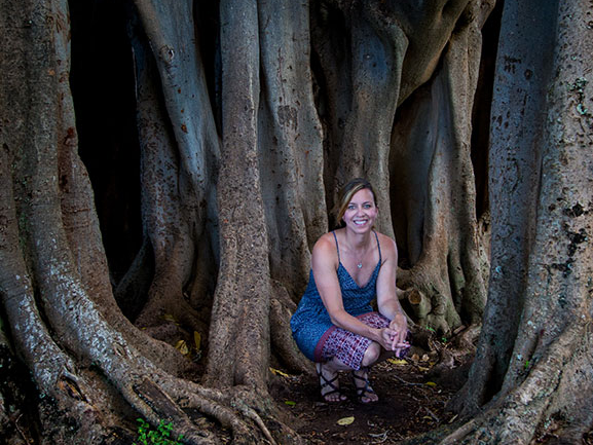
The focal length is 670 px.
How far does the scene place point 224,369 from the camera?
13.1 ft

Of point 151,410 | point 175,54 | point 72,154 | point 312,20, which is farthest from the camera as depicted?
point 312,20

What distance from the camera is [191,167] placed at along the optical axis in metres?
5.28

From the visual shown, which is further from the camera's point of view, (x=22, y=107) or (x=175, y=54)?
(x=175, y=54)

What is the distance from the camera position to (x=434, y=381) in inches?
181

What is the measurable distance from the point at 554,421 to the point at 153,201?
3586 mm

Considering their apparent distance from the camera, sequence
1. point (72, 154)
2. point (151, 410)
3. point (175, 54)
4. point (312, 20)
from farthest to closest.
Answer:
point (312, 20)
point (175, 54)
point (72, 154)
point (151, 410)

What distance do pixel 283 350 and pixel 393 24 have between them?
9.53 ft

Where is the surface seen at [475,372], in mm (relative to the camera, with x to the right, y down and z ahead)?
(956, 804, 3524)

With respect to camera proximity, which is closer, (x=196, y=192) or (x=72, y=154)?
(x=72, y=154)

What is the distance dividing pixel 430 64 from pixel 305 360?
123 inches

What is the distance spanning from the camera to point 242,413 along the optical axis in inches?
129

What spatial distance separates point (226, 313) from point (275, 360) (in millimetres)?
821

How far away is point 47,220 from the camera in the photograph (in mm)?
3457

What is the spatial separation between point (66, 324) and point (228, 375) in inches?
40.5

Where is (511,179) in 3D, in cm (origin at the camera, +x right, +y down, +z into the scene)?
(115, -23, 351)

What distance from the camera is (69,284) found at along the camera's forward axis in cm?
340

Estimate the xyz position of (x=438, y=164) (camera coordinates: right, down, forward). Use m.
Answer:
(1.38, -0.56, 6.47)

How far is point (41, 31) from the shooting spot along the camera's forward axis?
11.5 ft

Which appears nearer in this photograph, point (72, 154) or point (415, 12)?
point (72, 154)

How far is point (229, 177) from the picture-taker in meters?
4.53

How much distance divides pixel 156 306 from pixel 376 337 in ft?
6.97

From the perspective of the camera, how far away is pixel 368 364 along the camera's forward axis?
386 centimetres
